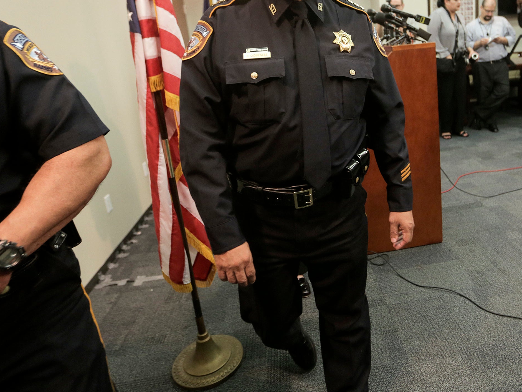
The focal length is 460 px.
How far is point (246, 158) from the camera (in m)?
1.657
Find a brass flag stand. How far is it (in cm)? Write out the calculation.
Position in the image: (207, 347)
Endpoints: (157, 92), (212, 385)
Size in the image = sqrt((212 - 157)^2 + (385 - 92)^2) = 298 px
Real size: about 140.6 cm
Distance = focal length * real size / size in the image = 460 * 140.6 / 298 = 217.0 cm
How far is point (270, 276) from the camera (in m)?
1.771
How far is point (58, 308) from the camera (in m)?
1.399
